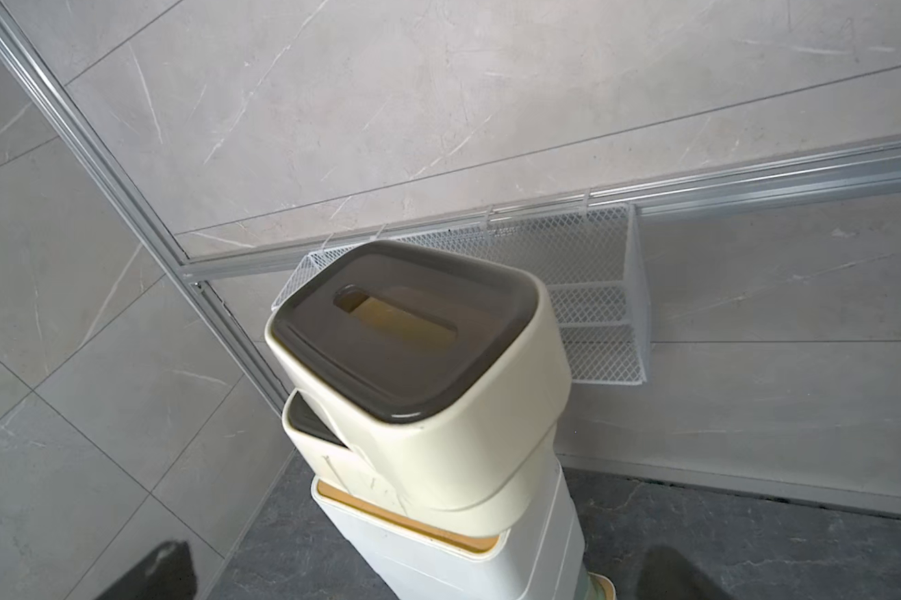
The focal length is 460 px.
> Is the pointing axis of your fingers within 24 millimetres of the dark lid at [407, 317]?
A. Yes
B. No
B. No
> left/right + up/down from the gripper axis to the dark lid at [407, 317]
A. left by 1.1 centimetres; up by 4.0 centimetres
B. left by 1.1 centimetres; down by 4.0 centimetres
B. left by 1.1 centimetres; down by 4.0 centimetres
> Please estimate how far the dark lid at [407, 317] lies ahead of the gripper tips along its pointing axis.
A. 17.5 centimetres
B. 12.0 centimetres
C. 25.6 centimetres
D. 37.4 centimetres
A. 17.5 centimetres
